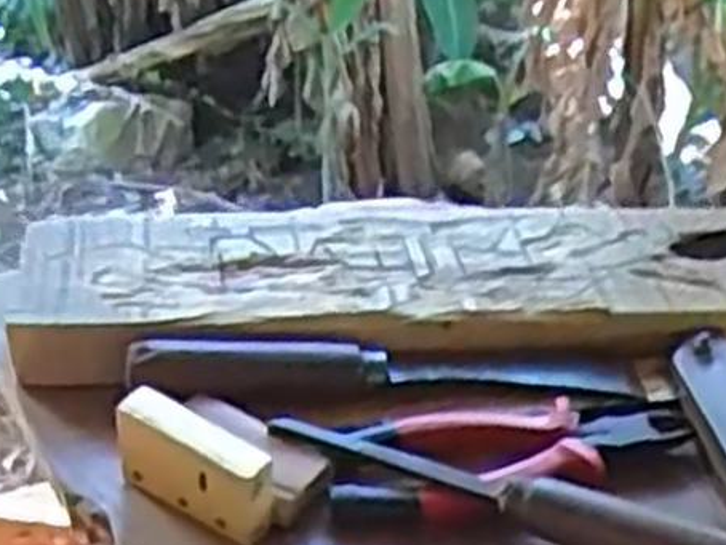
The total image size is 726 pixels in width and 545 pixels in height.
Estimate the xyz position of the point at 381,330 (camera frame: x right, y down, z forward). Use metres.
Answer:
(0.010, 0.031, 0.659)

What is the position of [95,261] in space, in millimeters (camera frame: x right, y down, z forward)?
(-148, -6, 691)

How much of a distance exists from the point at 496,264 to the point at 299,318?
0.123m

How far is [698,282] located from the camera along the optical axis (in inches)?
27.61

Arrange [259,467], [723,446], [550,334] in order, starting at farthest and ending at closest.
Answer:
[550,334] > [723,446] > [259,467]

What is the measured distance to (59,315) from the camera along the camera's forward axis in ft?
2.114

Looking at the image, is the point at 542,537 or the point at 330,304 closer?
the point at 542,537

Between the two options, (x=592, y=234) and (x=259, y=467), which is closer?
(x=259, y=467)

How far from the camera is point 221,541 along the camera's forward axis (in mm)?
573

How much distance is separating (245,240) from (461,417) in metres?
0.170

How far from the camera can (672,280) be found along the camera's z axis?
70.1 cm

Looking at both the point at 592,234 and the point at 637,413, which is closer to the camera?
the point at 637,413

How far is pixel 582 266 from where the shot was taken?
71.1cm

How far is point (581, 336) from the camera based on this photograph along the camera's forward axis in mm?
672

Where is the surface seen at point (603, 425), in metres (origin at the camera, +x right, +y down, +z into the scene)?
(0.121, 0.077, 0.624)

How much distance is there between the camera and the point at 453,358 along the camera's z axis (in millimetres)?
662

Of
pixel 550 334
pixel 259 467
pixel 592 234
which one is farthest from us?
pixel 592 234

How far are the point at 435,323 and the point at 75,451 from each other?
197 millimetres

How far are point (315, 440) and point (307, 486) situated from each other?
1.09 inches

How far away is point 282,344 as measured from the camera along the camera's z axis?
647 millimetres

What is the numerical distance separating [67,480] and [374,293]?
0.191m

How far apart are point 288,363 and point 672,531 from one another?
0.212 m

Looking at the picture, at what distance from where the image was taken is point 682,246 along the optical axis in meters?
0.725
